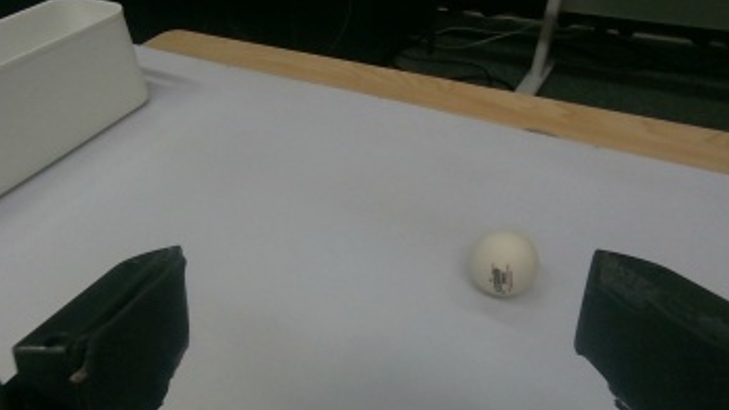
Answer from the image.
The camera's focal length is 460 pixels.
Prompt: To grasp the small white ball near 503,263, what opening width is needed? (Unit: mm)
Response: 39

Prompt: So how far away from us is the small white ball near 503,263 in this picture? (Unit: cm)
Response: 26.3

